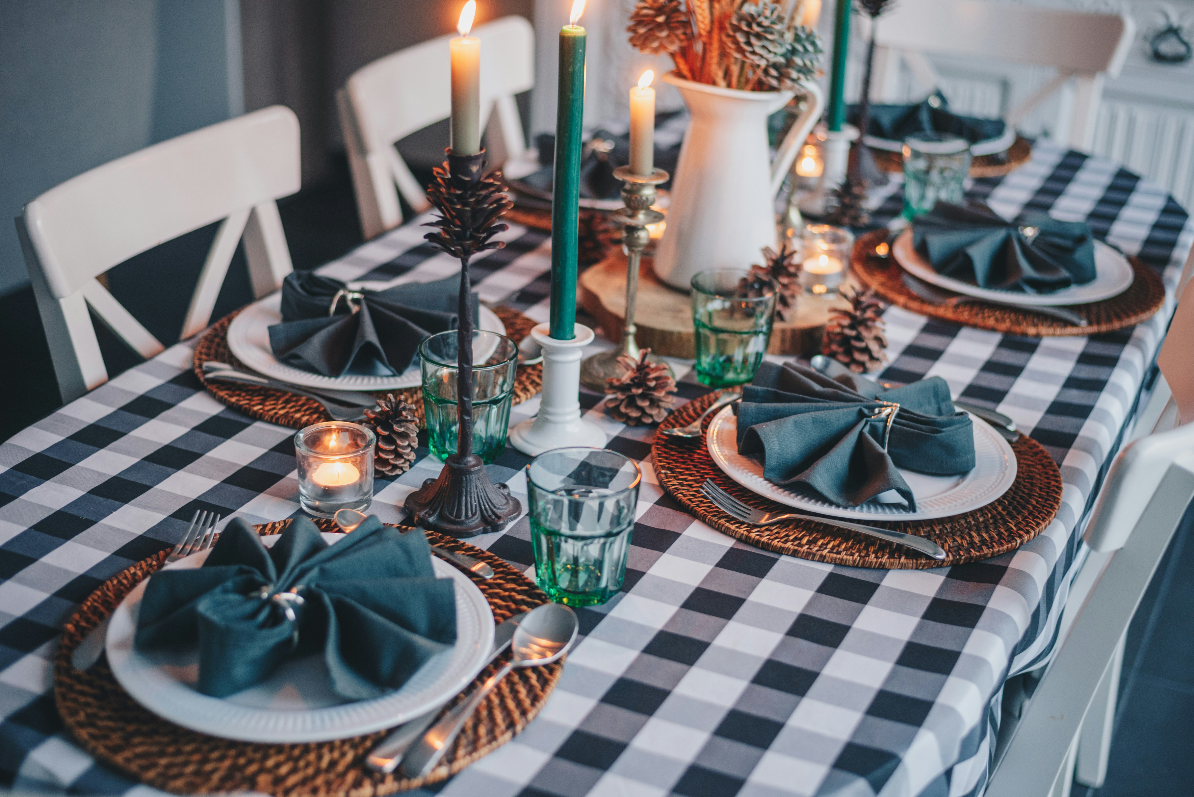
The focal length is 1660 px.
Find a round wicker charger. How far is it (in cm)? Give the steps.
Position in the image: (855, 545)
Endpoints: (661, 484), (1045, 524)
Span in pixels = sqrt((1045 - 661)^2 + (524 - 484)^2) = 386 px
Physical span: about 32.0 cm
Depth = focal length * physical span / span in pixels = 1660 * 32.0 / 386 = 137.6 cm
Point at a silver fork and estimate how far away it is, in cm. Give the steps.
Position in the image: (775, 517)
Endpoints: (701, 490), (945, 552)
Span in pixels = sqrt((945 - 701)^2 + (552 - 490)^2) = 252 px
Physical span: about 20.9 cm
Depth = focal length * physical span / span in pixels = 1660 * 20.9 / 252 = 137.7 cm
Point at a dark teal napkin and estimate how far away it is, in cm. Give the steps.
Position in the image: (330, 607)
Endpoints: (141, 612), (454, 603)
Span in pixels = sqrt((454 - 141)^2 + (612 - 603)^2) = 313 px
Physical span: about 22.0 cm
Depth = focal length * physical span / span in pixels = 1660 * 22.0 / 313 = 116.7 cm
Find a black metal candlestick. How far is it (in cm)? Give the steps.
Position in the image: (463, 239)
Endpoints: (463, 536), (467, 156)
Span in pixels = sqrt((467 - 463)^2 + (536 - 156)^2) = 380 px
Physical span: about 30.2 cm
Depth = focal length * physical span / span in pixels = 1660 * 30.2 / 380 = 131.9 cm
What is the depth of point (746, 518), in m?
1.380
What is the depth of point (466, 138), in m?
1.264
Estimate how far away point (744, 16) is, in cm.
160.7
